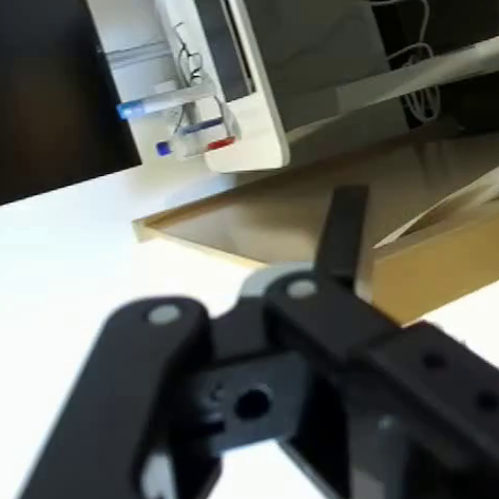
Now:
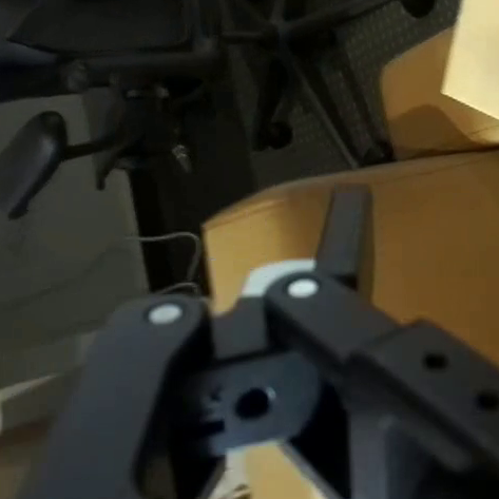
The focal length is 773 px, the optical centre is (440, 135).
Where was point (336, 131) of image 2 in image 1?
out of view
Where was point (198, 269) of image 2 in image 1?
[429, 27]
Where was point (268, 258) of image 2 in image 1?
out of view
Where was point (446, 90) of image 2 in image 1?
out of view
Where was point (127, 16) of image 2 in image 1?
out of view
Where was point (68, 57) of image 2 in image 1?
out of view
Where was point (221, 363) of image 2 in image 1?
on the gripper
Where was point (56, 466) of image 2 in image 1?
on the gripper
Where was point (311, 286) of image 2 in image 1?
on the gripper
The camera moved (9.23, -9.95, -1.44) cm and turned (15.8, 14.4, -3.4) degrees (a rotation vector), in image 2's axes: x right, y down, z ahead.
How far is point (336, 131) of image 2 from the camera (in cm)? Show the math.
In image 1: out of view, so can't triangulate
Depth by eye ≈ 167.3 cm
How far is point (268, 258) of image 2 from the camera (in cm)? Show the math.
In image 1: out of view, so can't triangulate
Depth by eye ≈ 55.3 cm
